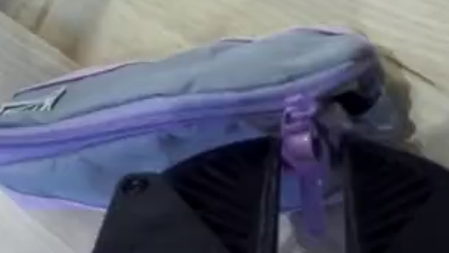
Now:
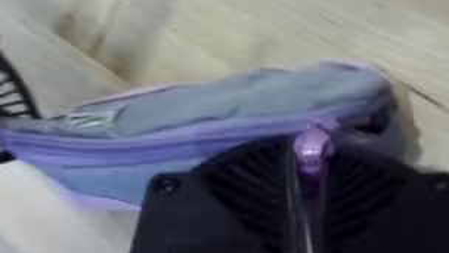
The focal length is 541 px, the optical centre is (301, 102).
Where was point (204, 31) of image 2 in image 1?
[160, 0]
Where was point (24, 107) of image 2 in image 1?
out of view
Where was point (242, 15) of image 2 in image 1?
out of view
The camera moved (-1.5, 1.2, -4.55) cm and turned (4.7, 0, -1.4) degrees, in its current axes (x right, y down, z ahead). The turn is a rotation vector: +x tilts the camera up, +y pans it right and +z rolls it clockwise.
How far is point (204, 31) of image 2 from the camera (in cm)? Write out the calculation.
In image 1: (160, 0)
Lens distortion: small
With the camera's turn undone = (160, 0) rotated by (-4.7, 0, 1.4) degrees = (164, 42)
Parallax in x = 164 - 204 = -40 px
Pixels from centre = 164 - 301 = -137 px
Depth = (focal length * move right - pixels from centre * move ahead) / parallax = (541 * (-1.5) - (-137) * (-4.55)) / (-40) = (-811.5 - 623.35) / (-40) = -1434.85 / (-40) = 35.9 cm
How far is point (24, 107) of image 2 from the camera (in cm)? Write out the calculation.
In image 1: out of view, so can't triangulate
Depth by eye: about 30.2 cm
